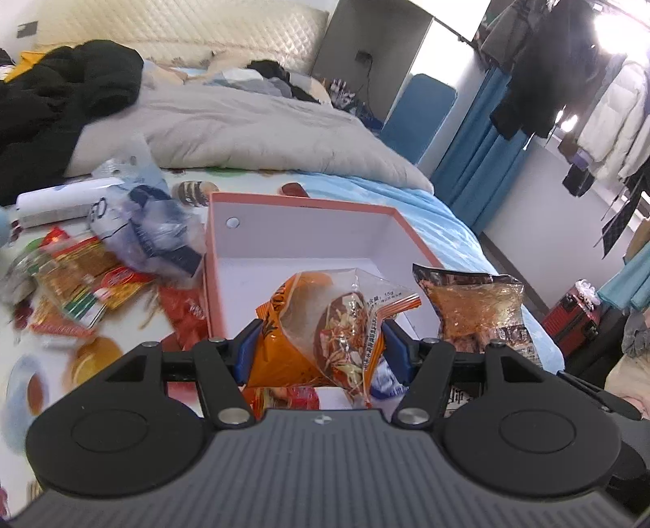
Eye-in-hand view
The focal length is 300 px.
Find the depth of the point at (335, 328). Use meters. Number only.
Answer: 0.133
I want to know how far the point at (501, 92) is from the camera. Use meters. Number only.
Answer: 1.723
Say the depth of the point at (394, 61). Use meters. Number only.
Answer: 1.639
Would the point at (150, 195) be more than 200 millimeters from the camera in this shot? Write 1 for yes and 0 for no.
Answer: 1
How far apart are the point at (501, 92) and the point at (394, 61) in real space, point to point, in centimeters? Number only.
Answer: 85.8
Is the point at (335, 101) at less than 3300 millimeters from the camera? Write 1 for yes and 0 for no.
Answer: 1
